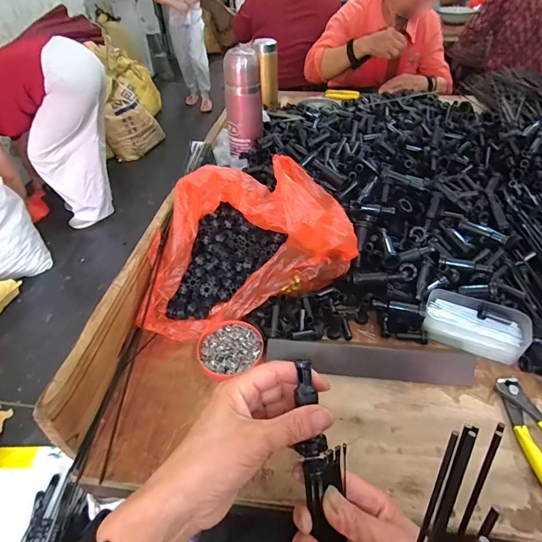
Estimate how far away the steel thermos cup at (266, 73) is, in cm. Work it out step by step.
Edges: (264, 37), (268, 108)
Physical span: about 19.1 cm
Span in the image = sqrt((268 - 264)^2 + (108 - 37)^2) = 71 px
Focal length: about 370 px
Distance = focal length * physical span / span in the image = 370 * 19.1 / 71 = 99.5 cm
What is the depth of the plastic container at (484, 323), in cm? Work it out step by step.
Edges: (425, 311), (531, 343)
Physical span: about 14.3 cm
Span in the image = sqrt((531 - 425)^2 + (343 - 311)^2) = 111 px
Distance = focal length * physical span / span in the image = 370 * 14.3 / 111 = 47.7 cm
